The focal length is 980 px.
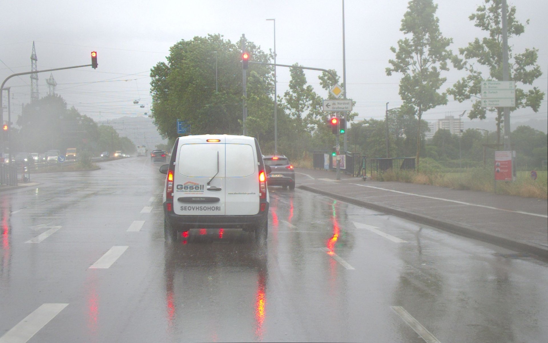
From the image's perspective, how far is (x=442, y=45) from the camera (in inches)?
1722

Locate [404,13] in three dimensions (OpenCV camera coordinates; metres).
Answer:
(6.72, -7.85, 49.88)

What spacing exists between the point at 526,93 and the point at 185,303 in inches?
773

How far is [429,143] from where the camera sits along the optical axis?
146ft

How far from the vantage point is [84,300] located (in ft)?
32.4

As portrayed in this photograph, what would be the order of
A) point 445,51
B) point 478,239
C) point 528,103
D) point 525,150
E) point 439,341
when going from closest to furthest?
point 439,341
point 478,239
point 525,150
point 528,103
point 445,51

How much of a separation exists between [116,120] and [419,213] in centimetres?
911

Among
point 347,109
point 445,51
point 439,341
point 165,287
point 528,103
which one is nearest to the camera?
point 439,341

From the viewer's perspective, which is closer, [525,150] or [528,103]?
[525,150]

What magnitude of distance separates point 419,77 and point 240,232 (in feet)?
97.9

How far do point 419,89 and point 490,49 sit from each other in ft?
36.6

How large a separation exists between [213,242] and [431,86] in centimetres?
2892

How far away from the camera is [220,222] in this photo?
51.2ft

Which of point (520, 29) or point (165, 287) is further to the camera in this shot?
point (520, 29)

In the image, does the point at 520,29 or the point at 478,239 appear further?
the point at 520,29

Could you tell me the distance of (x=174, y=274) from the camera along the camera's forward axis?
15668mm

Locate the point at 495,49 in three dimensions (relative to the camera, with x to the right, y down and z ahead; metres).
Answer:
(7.56, -4.01, 33.17)

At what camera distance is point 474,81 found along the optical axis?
3249 centimetres

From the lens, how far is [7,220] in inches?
1658

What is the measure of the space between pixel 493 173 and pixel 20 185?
20720 millimetres

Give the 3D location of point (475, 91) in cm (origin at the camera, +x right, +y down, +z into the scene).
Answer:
(685, -257, 3294)

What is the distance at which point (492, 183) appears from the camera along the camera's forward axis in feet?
99.7

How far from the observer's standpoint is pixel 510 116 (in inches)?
1304
